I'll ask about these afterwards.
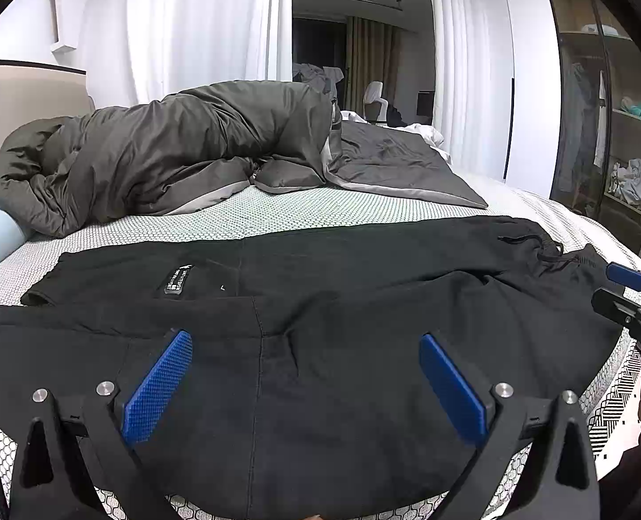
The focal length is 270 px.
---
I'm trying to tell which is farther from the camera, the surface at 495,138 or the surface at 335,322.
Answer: the surface at 495,138
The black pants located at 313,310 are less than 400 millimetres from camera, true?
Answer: yes
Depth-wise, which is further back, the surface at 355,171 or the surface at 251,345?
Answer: the surface at 355,171
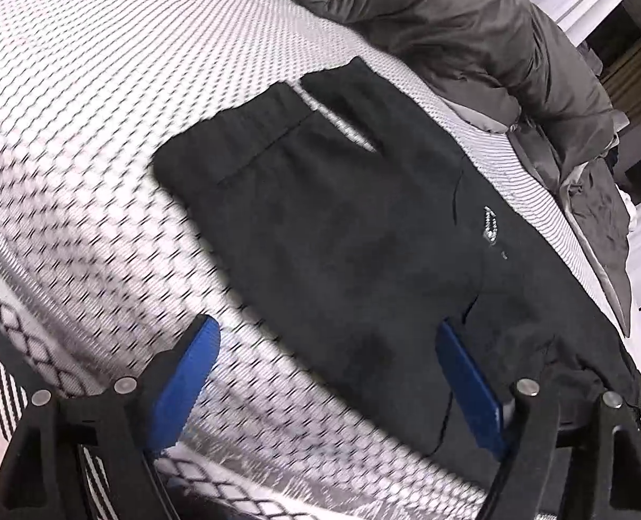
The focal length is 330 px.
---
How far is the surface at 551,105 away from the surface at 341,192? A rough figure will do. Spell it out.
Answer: eight hundred eighty-six millimetres
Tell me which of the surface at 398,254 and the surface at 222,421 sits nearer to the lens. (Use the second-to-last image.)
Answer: the surface at 222,421
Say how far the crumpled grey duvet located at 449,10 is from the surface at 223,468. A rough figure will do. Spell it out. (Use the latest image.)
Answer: six hundred ninety-nine millimetres
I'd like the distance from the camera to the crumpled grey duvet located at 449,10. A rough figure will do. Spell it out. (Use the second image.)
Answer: four hundred thirty-four millimetres
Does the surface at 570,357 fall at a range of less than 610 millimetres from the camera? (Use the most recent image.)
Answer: yes
